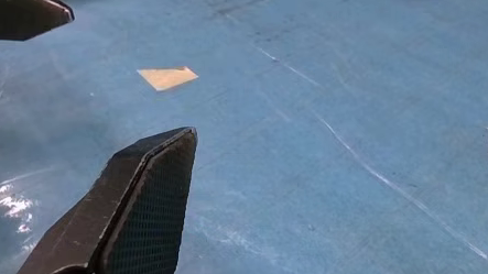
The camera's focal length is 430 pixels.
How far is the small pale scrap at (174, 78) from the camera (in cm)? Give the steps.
Physical size ≈ 2.9 cm
Opposite edges: (147, 80), (197, 77)
Apparent size = sqrt((197 - 147)^2 + (80 - 77)^2) = 50 px
Distance = focal length * physical size / apparent size = 430 * 2.9 / 50 = 24.9 cm
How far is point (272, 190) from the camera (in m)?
0.184
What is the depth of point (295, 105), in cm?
22.9
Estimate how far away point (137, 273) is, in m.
0.068
